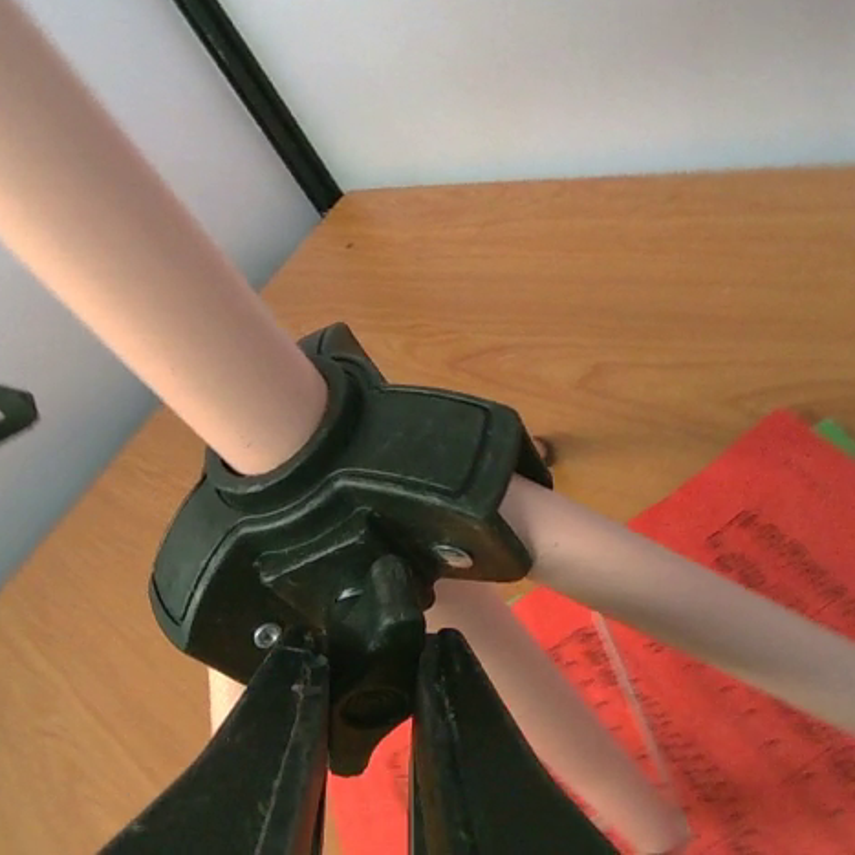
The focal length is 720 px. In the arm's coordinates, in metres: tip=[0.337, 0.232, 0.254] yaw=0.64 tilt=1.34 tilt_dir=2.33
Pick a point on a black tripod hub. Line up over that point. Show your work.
Black tripod hub: at (297, 572)
Spot straight below the gripper: (374, 656)
Offset right in the picture ≈ -0.005 m
Offset up in the picture ≈ 0.007 m
Picture right, in the arm's axes = (cos(yaw), sin(yaw)) = (cos(0.64), sin(0.64)) = (0.802, 0.597)
Picture up, in the arm's axes = (-sin(yaw), cos(yaw)) = (-0.597, 0.802)
Move = offset right × picture right + offset up × picture up = -0.005 × (0.802, 0.597) + 0.007 × (-0.597, 0.802) = (-0.008, 0.003) m
Goal = tip + move = (0.337, 0.232) + (-0.008, 0.003) = (0.329, 0.235) m
Length of the move = √((-0.008)² + 0.003²) = 0.009 m
Lined up before the move (within 0.02 m)? 0.009 < 0.02, so yes
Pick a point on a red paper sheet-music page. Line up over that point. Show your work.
Red paper sheet-music page: at (786, 515)
Spot straight below the gripper: (374, 656)
Offset right in the picture ≈ 0.093 m
Offset up in the picture ≈ 0.162 m
Picture right, in the arm's axes = (cos(yaw), sin(yaw)) = (cos(0.64), sin(0.64)) = (0.802, 0.597)
Picture up, in the arm's axes = (-sin(yaw), cos(yaw)) = (-0.597, 0.802)
Move = offset right × picture right + offset up × picture up = 0.093 × (0.802, 0.597) + 0.162 × (-0.597, 0.802) = (-0.022, 0.185) m
Goal = tip + move = (0.337, 0.232) + (-0.022, 0.185) = (0.315, 0.417) m
Length of the move = √((-0.022)² + 0.185²) = 0.186 m
Lined up before the move (within 0.02 m)? 0.186 ≥ 0.02, so no
